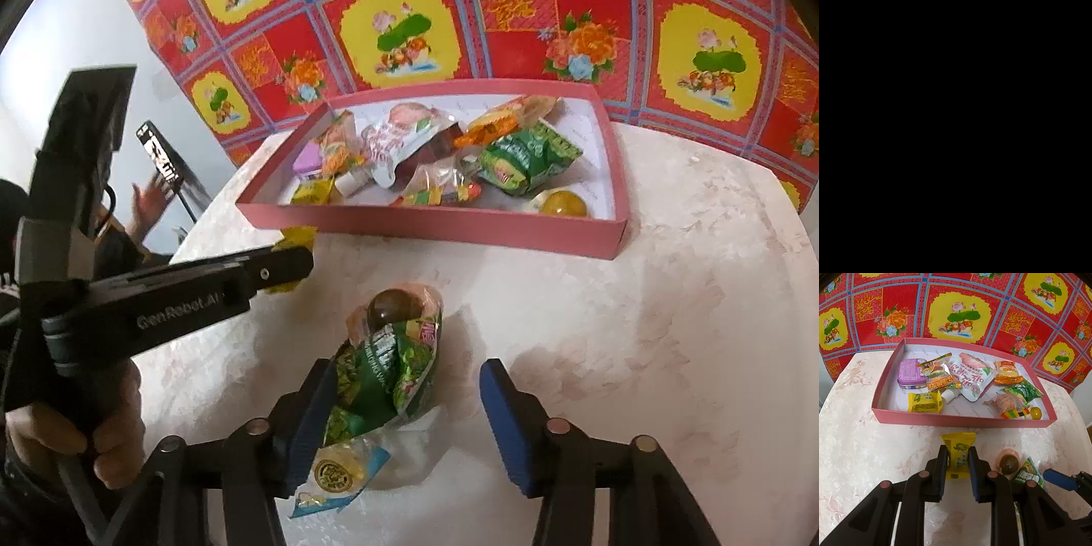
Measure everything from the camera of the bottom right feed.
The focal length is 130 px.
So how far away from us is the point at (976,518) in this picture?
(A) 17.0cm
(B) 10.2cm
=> B
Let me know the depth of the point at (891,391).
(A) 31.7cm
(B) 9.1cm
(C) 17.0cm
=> C
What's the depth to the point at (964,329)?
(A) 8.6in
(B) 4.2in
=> A
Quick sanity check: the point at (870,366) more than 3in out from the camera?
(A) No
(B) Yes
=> B
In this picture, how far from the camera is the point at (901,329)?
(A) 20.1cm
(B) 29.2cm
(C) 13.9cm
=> A
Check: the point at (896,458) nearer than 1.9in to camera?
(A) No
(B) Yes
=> A
